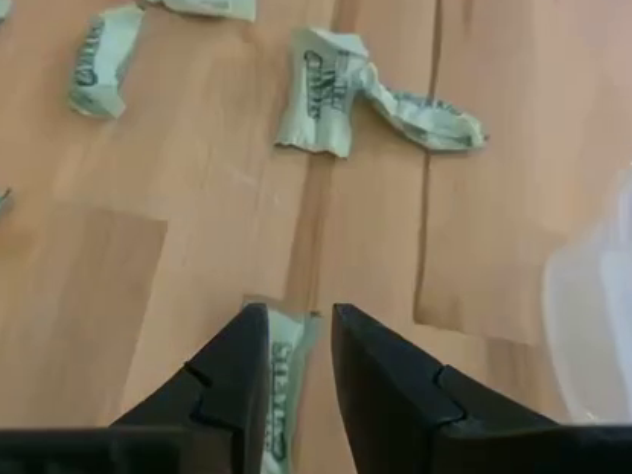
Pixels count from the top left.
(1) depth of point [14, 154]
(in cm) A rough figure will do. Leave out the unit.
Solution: 17
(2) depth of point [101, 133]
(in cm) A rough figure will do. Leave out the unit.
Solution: 18
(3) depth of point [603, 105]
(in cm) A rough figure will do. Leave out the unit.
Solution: 21
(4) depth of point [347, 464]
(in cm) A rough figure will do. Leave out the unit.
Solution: 15
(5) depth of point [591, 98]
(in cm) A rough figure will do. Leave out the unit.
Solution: 21
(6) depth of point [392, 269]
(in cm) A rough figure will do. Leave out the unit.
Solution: 17
